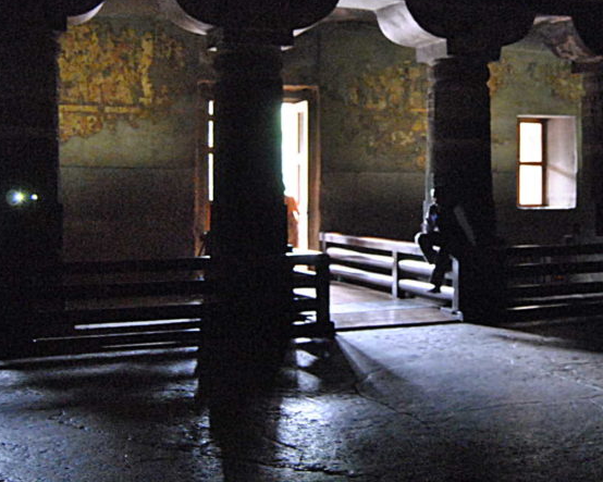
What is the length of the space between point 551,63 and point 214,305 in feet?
25.8

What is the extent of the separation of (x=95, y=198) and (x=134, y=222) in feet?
1.80

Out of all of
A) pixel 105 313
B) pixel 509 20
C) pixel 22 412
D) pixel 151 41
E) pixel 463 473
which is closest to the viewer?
pixel 463 473

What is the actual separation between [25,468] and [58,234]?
3.34 m

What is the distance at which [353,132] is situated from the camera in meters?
12.3

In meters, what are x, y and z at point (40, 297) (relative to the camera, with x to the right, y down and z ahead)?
(-2.01, 0.43, 7.20)

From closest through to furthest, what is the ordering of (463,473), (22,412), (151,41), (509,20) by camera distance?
(463,473), (22,412), (509,20), (151,41)

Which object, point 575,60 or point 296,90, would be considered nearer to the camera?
point 575,60

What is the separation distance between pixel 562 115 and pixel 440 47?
5180 millimetres

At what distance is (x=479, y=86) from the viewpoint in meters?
9.20

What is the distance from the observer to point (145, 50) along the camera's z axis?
1108cm

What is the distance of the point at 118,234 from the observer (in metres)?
11.1

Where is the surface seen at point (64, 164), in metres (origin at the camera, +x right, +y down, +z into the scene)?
(-2.78, -0.91, 10.83)

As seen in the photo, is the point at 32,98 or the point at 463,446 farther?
the point at 32,98

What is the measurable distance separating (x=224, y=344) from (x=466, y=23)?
13.2 feet

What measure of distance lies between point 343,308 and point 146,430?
4.62 m

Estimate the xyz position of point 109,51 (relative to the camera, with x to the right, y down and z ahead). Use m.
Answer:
(-2.31, -2.28, 10.94)

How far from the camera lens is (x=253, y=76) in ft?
26.8

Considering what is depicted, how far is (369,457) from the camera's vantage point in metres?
4.60

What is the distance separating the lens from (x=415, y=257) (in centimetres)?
994

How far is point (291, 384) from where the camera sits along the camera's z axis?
6.15 metres

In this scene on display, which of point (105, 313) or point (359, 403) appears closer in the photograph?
point (359, 403)

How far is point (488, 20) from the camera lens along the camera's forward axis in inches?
357
